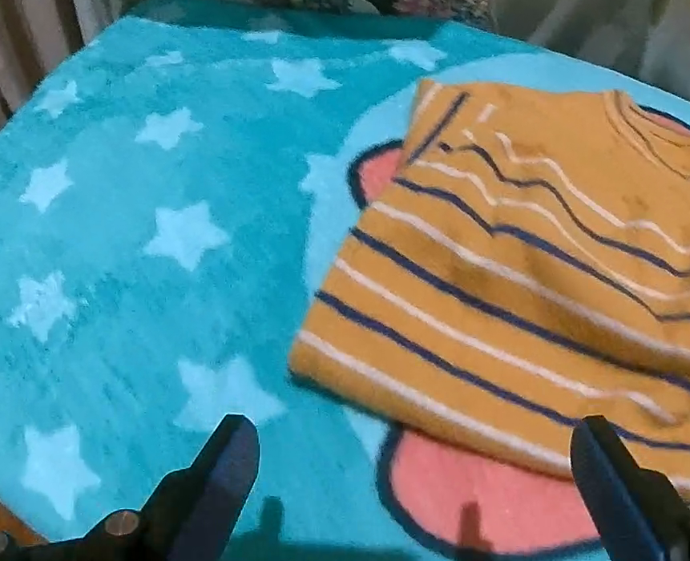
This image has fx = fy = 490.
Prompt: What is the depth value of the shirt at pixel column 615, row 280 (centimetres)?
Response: 22.0 centimetres

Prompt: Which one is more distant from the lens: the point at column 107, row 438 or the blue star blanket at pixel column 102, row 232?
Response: the blue star blanket at pixel column 102, row 232

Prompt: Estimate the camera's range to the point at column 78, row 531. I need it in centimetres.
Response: 20.1 centimetres

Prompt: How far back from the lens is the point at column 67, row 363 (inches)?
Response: 10.0 inches

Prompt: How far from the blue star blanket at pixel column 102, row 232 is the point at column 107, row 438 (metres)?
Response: 0.141 metres

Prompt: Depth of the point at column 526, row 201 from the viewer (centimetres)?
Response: 23.9 centimetres

